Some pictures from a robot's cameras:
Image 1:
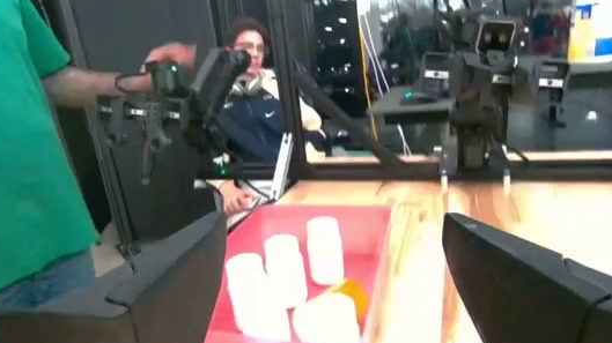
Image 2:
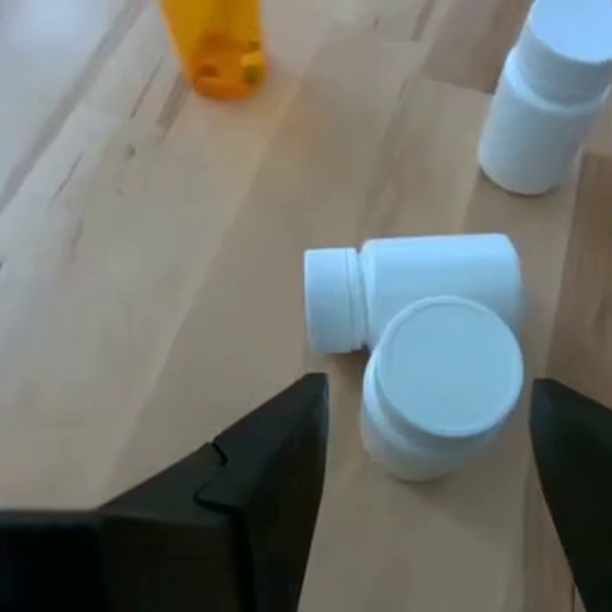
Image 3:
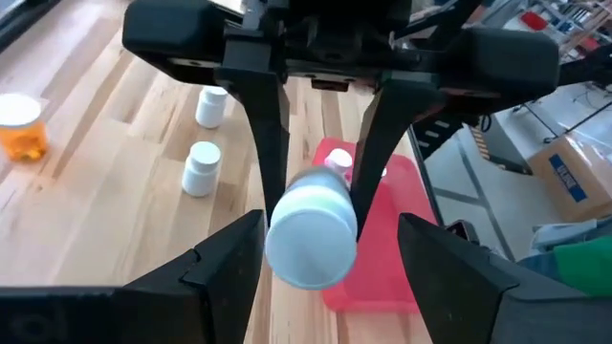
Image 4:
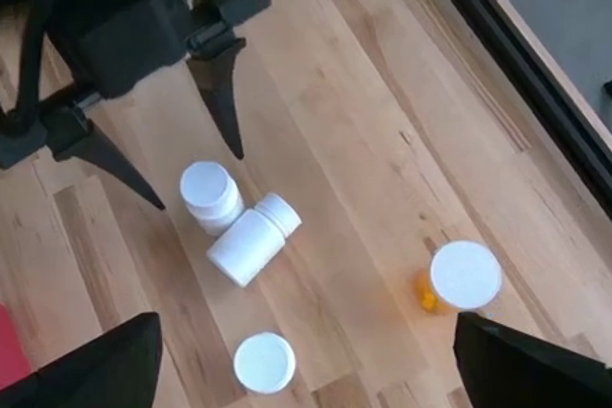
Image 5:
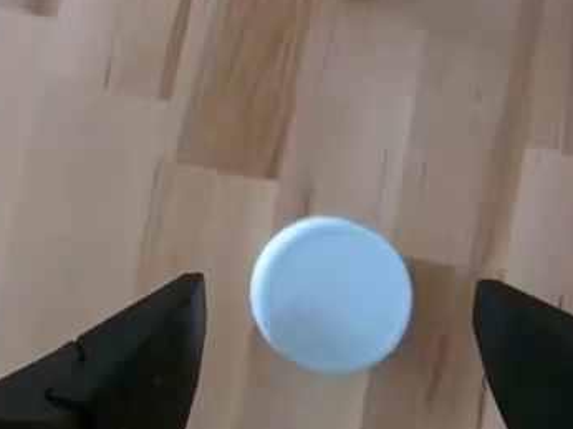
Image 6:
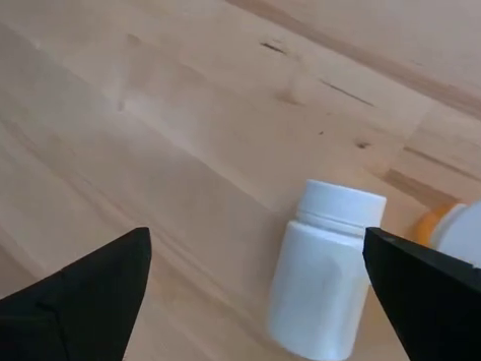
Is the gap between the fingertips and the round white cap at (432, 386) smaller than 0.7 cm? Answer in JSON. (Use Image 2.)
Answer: {"answer": false}
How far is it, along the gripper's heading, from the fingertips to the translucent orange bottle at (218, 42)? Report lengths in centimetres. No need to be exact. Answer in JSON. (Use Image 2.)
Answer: {"answer_cm": 15}
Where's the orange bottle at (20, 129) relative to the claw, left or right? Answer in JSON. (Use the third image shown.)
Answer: {"answer": "left"}
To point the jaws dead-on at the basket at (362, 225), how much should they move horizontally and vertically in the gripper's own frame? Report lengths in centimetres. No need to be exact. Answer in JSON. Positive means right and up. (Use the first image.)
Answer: {"right_cm": 6, "up_cm": -20}
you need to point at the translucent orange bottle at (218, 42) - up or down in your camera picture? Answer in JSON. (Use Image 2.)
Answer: {"answer": "up"}
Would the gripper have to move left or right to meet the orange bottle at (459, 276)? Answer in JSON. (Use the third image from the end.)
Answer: {"answer": "right"}
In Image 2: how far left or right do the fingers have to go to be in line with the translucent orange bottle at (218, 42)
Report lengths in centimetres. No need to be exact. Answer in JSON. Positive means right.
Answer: {"right_cm": -8}
